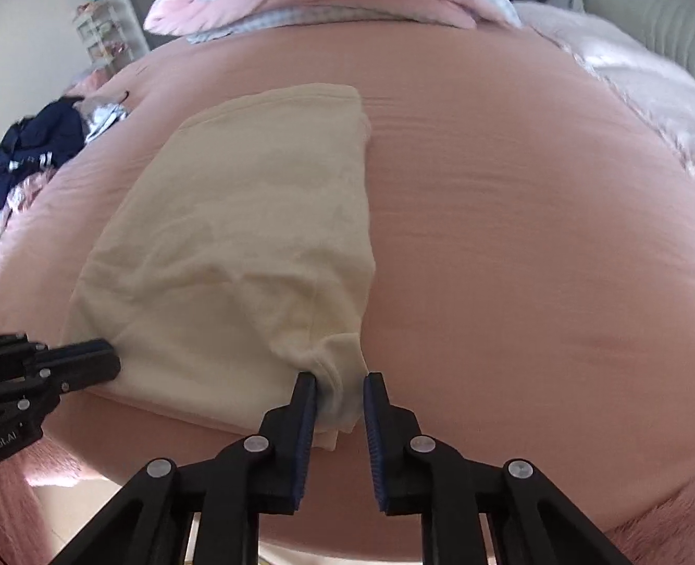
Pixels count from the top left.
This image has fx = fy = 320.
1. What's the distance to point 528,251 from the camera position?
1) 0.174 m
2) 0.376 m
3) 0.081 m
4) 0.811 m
1)
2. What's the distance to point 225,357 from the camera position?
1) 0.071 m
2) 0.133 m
2)
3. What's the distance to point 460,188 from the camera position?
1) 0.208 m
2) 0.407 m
1)
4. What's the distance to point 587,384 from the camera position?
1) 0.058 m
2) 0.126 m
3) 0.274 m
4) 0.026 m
2)
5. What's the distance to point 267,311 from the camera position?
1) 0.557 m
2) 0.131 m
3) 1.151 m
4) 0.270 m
2)
